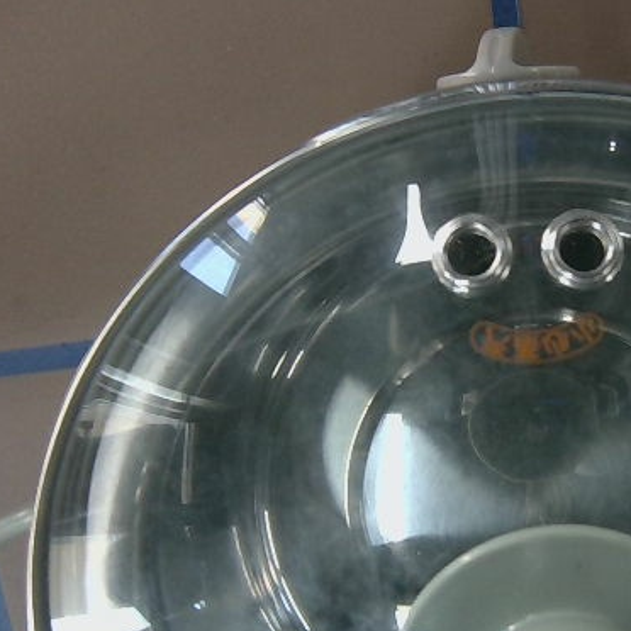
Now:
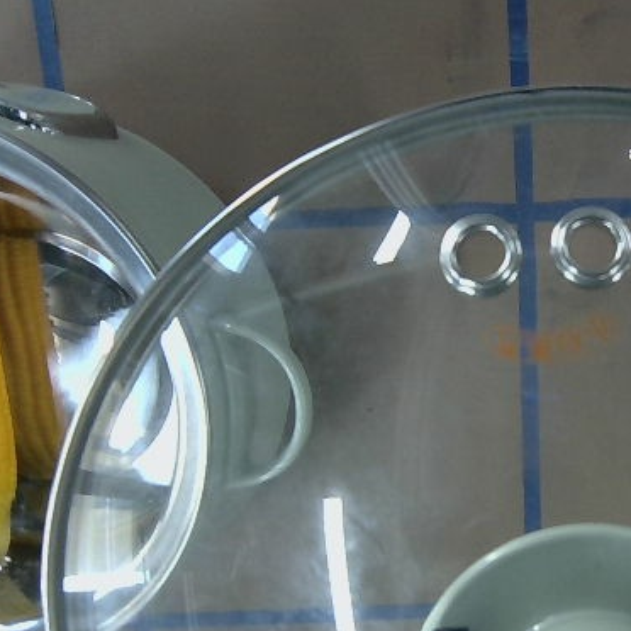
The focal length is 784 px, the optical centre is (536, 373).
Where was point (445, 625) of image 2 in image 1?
moved
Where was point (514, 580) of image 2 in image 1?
moved
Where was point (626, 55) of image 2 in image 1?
out of view
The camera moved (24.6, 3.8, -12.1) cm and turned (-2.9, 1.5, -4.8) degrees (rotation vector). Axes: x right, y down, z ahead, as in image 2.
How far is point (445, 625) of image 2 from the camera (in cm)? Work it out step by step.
In image 1: it moved, so can't triangulate
Estimated depth: about 14.8 cm
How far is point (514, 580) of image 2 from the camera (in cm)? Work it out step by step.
In image 1: it moved, so can't triangulate
Estimated depth: about 15.3 cm
